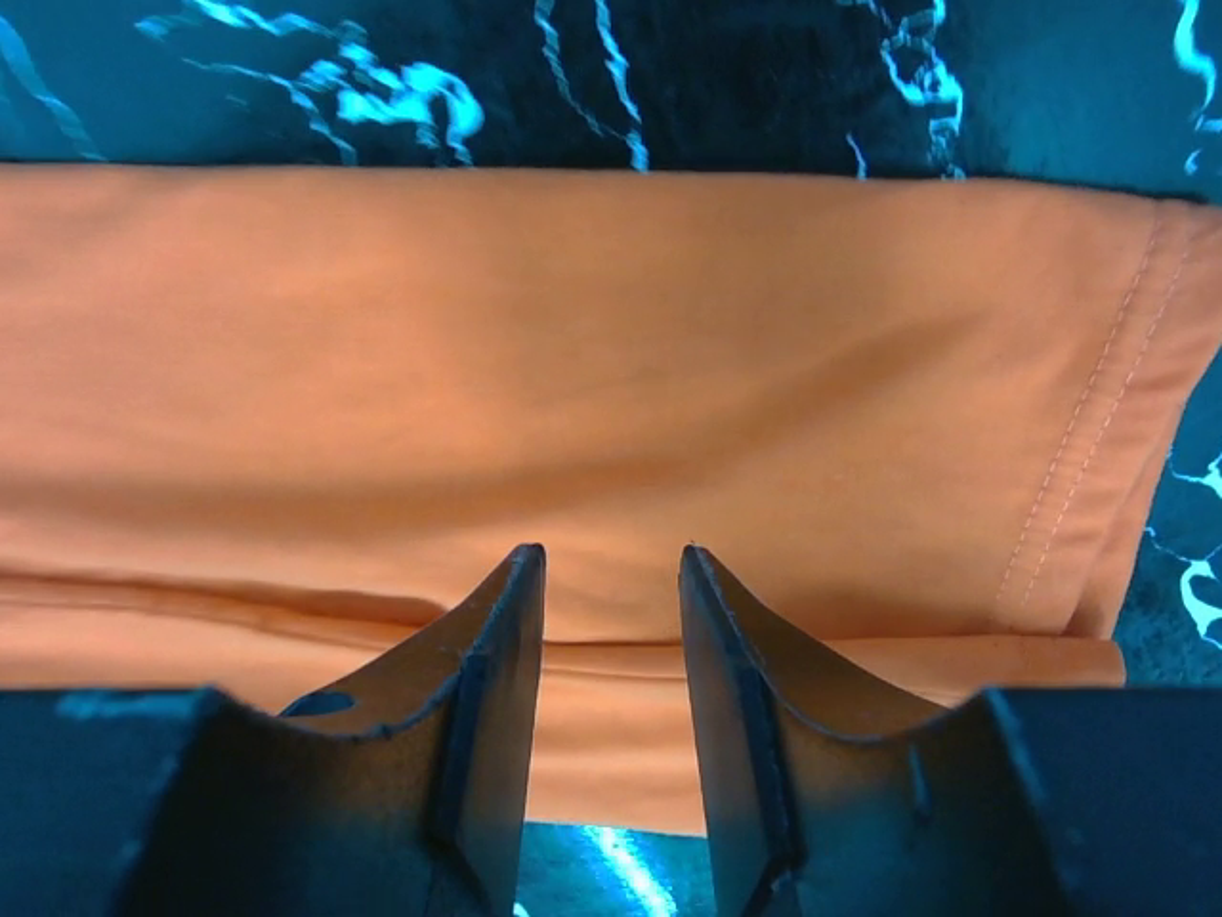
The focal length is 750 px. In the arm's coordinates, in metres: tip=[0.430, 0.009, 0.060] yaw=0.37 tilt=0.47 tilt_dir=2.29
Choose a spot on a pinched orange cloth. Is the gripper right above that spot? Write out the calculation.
Pinched orange cloth: at (298, 392)
Where the gripper would land: (644, 461)
Gap right in the picture ≈ -0.094 m
Gap up in the picture ≈ 0.014 m
Picture right, in the arm's axes = (cos(yaw), sin(yaw)) = (cos(0.37), sin(0.37)) = (0.932, 0.362)
Picture up, in the arm's axes = (-sin(yaw), cos(yaw)) = (-0.362, 0.932)
Move = gap right * picture right + gap up * picture up = -0.094 * (0.932, 0.362) + 0.014 * (-0.362, 0.932) = (-0.093, -0.021) m
Goal = tip + move = (0.430, 0.009) + (-0.093, -0.021) = (0.337, -0.012) m
Length of the move = sqrt((-0.093)^2 + (-0.021)^2) = 0.095 m
Lined up (within 0.02 m)? 0.095 >= 0.02, so no
